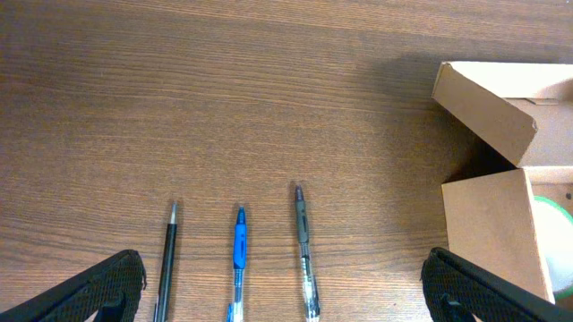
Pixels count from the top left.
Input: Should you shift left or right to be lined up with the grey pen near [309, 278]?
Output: Confirmed: right.
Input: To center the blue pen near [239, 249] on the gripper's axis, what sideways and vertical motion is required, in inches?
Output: It's 1.8 inches left and 4.8 inches down in the gripper's frame.
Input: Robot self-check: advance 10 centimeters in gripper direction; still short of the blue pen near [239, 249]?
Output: yes
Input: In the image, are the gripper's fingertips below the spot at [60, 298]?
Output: No.
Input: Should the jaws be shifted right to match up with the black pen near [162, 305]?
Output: no
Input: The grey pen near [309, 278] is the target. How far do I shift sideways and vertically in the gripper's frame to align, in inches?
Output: Move 0.8 inches right and 6.0 inches down.
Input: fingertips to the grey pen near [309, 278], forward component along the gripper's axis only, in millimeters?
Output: Around 130 millimeters to go.
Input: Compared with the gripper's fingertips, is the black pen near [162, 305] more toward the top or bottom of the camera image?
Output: The black pen near [162, 305] is nearer the bottom of the camera image than the gripper's fingertips.
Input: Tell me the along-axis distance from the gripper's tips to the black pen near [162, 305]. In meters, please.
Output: Approx. 0.107 meters.
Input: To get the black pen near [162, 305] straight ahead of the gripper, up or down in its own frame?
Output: Move the gripper down.
